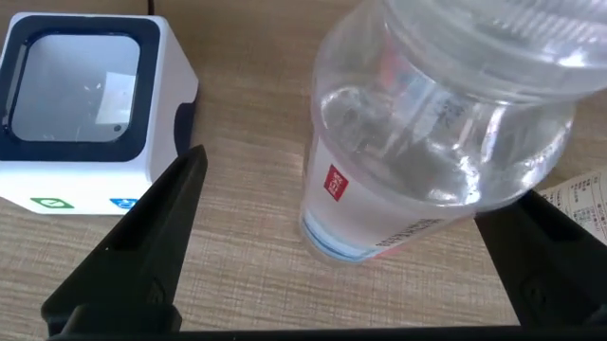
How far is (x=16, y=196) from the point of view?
169mm

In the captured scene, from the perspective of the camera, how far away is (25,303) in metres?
0.178

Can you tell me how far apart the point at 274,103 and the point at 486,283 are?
0.191 m

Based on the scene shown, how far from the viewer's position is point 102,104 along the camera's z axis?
0.529 feet

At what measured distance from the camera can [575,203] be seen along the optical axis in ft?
0.556

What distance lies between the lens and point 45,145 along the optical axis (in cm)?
15.4

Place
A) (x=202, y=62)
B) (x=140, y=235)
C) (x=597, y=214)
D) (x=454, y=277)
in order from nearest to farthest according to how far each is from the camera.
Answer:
(x=140, y=235)
(x=597, y=214)
(x=454, y=277)
(x=202, y=62)

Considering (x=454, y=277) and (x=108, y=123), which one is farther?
(x=454, y=277)

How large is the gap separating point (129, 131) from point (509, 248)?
17.0 centimetres

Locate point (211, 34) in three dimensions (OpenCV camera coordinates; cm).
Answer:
(-7.9, -11.4, 26.3)

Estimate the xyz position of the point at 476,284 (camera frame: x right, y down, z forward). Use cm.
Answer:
(11.0, 7.4, 19.3)

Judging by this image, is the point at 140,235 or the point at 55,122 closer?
the point at 140,235

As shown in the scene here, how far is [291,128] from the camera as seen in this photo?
23.2 cm

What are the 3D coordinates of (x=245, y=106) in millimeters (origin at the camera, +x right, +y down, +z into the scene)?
(-44, -47, 237)

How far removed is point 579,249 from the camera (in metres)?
0.071

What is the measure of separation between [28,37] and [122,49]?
0.053m

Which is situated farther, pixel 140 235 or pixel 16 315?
pixel 16 315

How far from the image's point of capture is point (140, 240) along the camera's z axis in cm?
7.7

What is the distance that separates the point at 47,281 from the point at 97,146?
99mm

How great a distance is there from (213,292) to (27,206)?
0.124 metres

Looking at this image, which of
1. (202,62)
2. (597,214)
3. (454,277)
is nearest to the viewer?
(597,214)

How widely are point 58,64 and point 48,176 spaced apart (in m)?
0.062

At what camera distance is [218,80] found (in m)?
0.244
